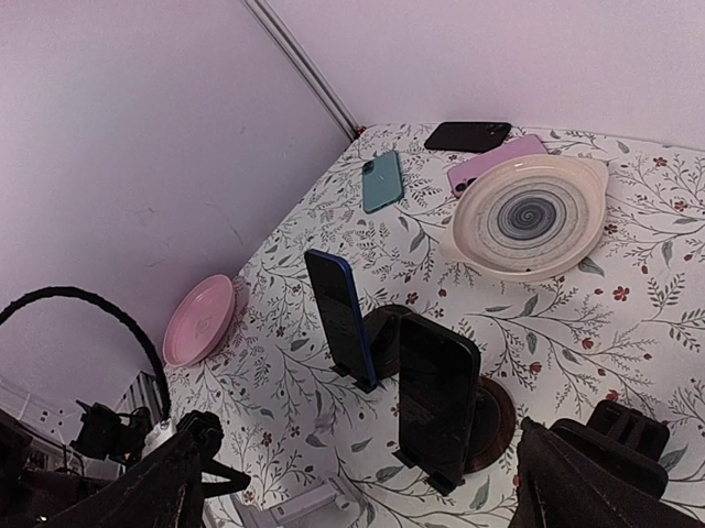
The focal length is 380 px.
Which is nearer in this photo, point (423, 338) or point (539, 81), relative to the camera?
point (423, 338)

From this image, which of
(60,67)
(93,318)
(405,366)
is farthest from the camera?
(93,318)

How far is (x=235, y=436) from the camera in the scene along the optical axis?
1.478 ft

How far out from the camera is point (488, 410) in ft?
0.971

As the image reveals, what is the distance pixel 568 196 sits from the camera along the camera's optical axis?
379mm

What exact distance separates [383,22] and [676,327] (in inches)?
22.41

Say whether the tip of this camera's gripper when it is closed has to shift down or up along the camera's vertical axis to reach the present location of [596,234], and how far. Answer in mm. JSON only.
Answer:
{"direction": "up", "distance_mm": 79}

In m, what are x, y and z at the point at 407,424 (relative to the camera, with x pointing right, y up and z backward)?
(0.044, -0.135, -0.291)

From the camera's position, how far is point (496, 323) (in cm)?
35.4

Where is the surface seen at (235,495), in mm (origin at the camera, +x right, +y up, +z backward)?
(-145, -285, -382)

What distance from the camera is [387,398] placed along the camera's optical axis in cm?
37.2

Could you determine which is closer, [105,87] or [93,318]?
[105,87]

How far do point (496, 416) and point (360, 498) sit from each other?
152 mm

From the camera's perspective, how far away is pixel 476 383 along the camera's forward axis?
221 mm

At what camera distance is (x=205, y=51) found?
2.022ft

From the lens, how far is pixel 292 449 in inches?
15.42

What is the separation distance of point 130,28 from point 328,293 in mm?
627

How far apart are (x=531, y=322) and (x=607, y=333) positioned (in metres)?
0.077

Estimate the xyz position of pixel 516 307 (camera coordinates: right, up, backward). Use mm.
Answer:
(163, -46, -353)

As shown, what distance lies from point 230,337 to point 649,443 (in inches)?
23.07

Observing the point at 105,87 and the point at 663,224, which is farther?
the point at 105,87

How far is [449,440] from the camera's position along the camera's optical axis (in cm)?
25.1

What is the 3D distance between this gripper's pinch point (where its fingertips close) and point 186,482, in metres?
0.049

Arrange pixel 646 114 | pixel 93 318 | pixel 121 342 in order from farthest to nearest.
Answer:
pixel 121 342 > pixel 93 318 > pixel 646 114

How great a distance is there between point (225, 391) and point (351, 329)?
0.935ft

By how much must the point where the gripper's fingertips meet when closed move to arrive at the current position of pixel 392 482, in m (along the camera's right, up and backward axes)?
(0.034, -0.153, -0.214)

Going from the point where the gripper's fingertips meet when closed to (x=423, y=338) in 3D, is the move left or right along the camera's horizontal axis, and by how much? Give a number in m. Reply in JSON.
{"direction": "right", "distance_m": 0.046}
